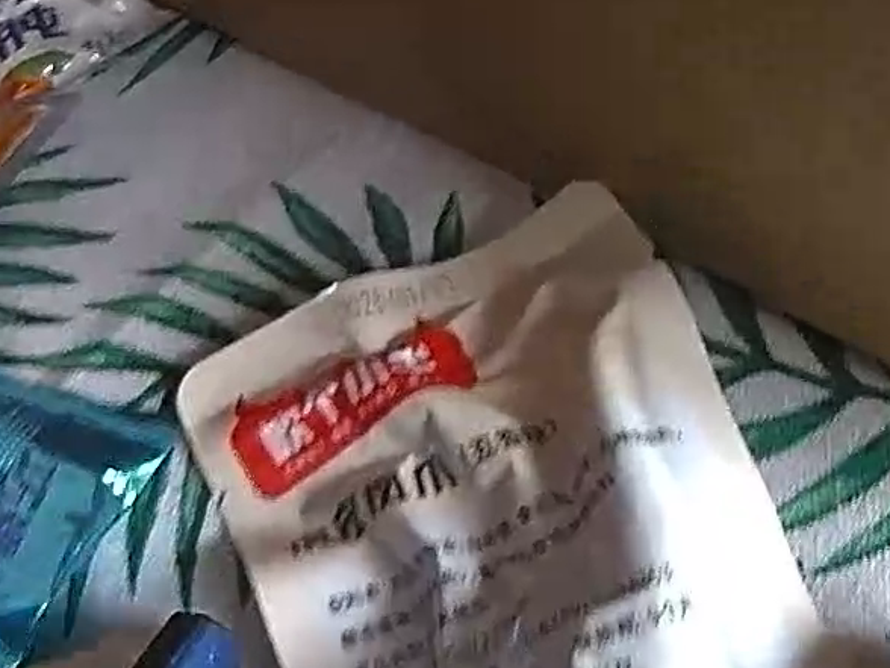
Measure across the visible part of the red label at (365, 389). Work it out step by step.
Real size ≈ 3.6 cm
Endpoints: (238, 463), (456, 338)
Apparent size = √((456 − 238)² + (463 − 338)²) = 251 px
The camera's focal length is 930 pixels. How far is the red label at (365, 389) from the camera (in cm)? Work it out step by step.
Depth = focal length × real size ÷ apparent size = 930 × 3.6 ÷ 251 = 13.3 cm
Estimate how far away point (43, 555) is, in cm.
11.3
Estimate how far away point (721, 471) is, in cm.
11.7
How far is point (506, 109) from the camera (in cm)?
14.6
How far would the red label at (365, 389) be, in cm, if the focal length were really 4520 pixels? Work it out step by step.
Depth = focal length × real size ÷ apparent size = 4520 × 3.6 ÷ 251 = 64.8 cm
